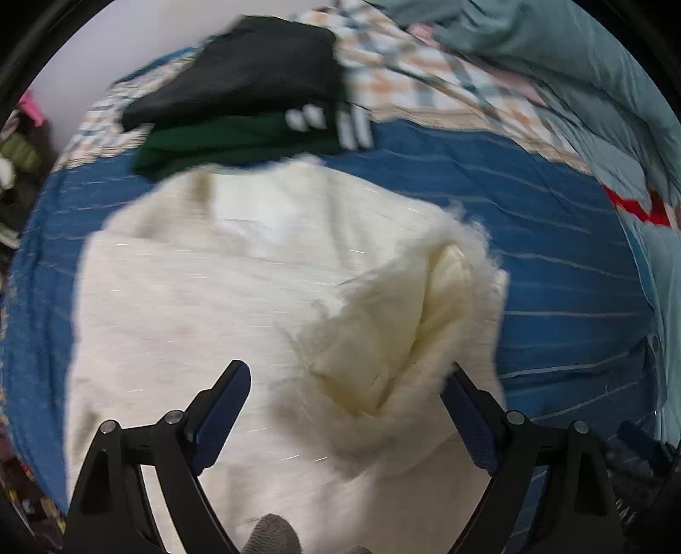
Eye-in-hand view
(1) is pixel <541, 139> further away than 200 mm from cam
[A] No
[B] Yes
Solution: B
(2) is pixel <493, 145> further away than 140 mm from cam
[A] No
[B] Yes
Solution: B
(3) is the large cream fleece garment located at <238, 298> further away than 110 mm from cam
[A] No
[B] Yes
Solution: B
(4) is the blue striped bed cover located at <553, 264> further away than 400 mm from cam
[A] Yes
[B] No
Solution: B
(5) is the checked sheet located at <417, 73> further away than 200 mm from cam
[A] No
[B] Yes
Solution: B
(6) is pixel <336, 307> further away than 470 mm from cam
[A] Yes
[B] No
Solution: B
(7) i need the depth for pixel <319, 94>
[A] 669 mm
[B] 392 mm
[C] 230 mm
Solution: C
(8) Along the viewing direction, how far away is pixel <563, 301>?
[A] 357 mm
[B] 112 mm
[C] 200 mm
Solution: C
